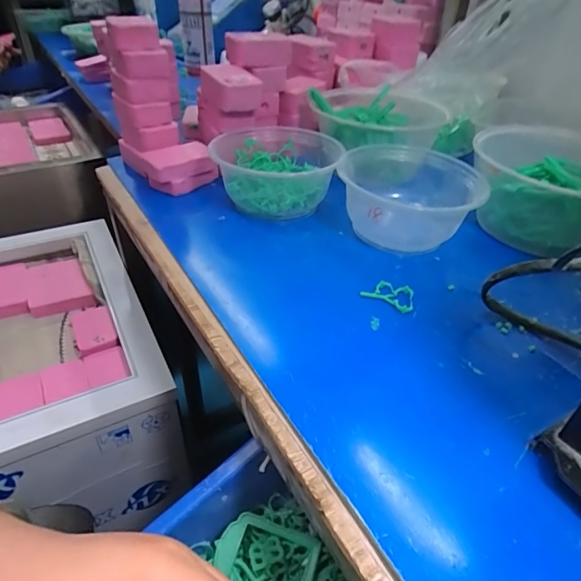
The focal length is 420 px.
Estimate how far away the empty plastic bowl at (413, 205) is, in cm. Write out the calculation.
Edges: (346, 196), (489, 196)
True size ≈ 14.4 cm
Size in the image = 489 − 346 = 143 px
Depth = focal length × true size / size in the image = 420 × 14.4 / 143 = 42.3 cm
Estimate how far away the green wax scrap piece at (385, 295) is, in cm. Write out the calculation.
Edges: (360, 291), (411, 312)
True size ≈ 4.4 cm
Size in the image = √((411 − 360)² + (312 − 291)²) = 55 px
Depth = focal length × true size / size in the image = 420 × 4.4 / 55 = 33.6 cm
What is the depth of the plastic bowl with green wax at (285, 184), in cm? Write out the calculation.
Edges: (208, 152), (344, 152)
True size ≈ 14.7 cm
Size in the image = 344 − 208 = 136 px
Depth = focal length × true size / size in the image = 420 × 14.7 / 136 = 45.4 cm
